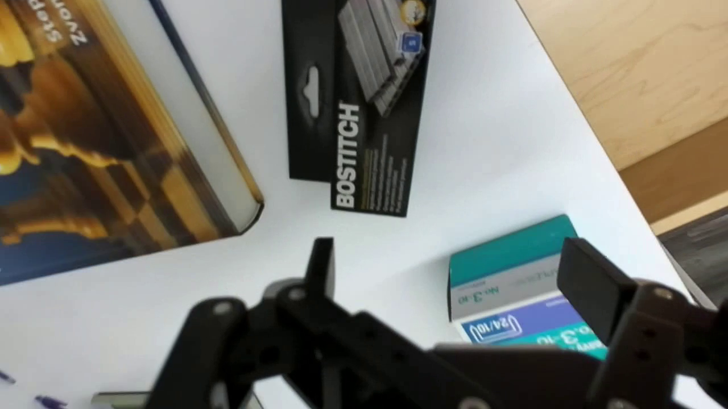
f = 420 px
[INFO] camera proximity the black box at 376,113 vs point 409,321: black box at 376,113
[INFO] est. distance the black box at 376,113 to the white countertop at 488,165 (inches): 2.7
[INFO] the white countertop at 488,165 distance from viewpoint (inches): 9.0
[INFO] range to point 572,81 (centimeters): 34.8
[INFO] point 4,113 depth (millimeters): 204
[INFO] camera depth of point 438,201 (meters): 0.247
